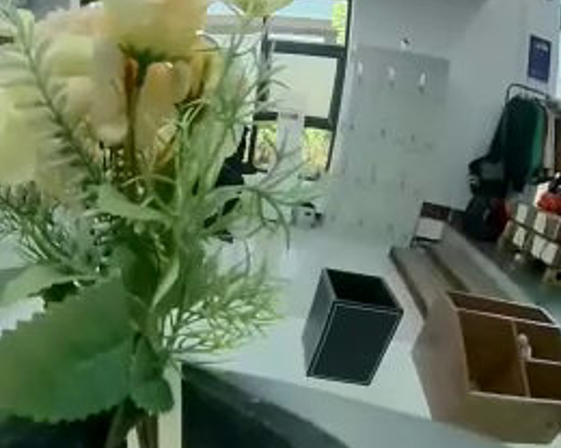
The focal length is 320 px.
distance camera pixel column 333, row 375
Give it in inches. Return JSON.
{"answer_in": 16}

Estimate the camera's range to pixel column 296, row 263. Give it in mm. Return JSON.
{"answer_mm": 2611}

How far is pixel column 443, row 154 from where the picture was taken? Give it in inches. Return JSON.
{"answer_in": 133}

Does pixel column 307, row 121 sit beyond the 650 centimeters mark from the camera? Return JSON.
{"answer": false}

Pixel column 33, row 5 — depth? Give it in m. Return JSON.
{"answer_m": 3.00}

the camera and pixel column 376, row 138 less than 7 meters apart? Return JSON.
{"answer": true}

